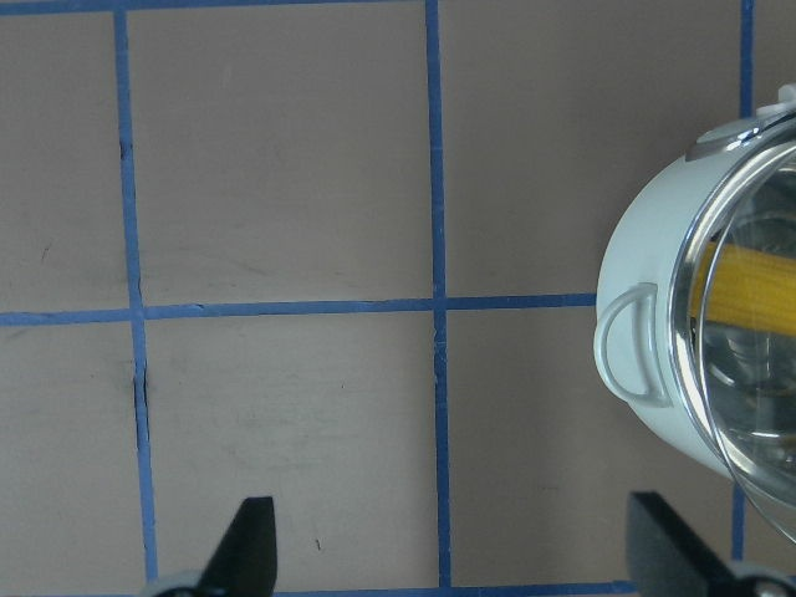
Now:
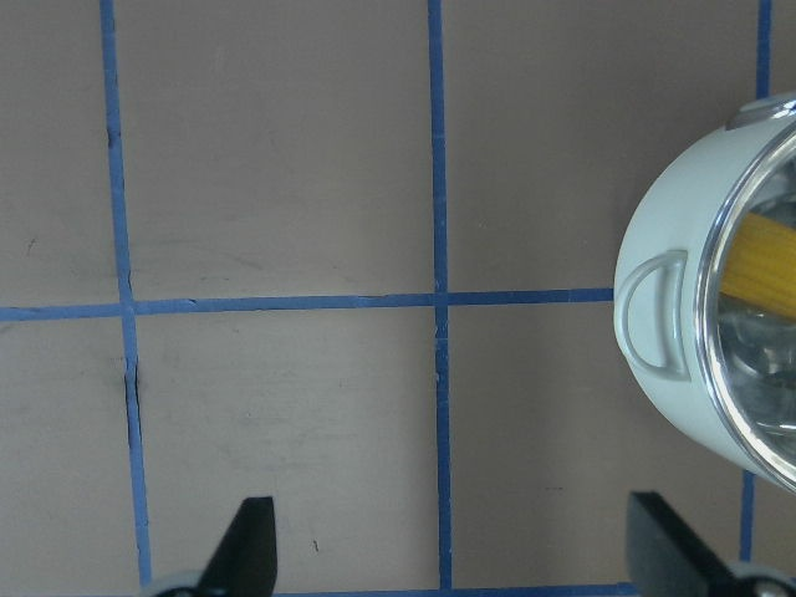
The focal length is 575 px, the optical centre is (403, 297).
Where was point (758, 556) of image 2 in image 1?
[749, 556]
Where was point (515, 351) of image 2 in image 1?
[511, 354]
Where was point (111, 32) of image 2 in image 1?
[124, 50]
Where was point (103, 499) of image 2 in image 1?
[111, 499]
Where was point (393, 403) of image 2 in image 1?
[393, 405]
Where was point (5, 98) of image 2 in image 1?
[23, 112]
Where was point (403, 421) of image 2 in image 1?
[403, 422]
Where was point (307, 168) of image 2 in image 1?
[311, 179]
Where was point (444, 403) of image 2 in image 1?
[443, 405]
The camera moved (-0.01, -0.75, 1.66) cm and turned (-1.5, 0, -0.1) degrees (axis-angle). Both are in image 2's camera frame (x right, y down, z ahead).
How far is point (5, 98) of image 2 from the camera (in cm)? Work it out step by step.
Same point in image 1: (23, 112)
Lens distortion: small
Without the rotation = (23, 112) rotated by (1.5, 0, 0.1) degrees = (20, 95)
Disparity in x = 20 - 5 = 15 px
Pixels from centre = 20 - 403 = -383 px
Depth = (focal length * move right - pixels from centre * move ahead) / disparity = (575 * (-0.01) - (-383) * 1.66) / 15 = (-5.75 - (-635.78)) / 15 = 630.03 / 15 = 42.0 cm
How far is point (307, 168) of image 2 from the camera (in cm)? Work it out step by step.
Same point in image 1: (311, 179)
Lens distortion: small
Without the rotation = (311, 179) rotated by (1.5, 0, 0.1) degrees = (311, 163)
Disparity in y = 163 - 168 = -5 px, too small to triangulate
Estimated depth ≈ 42.7 cm
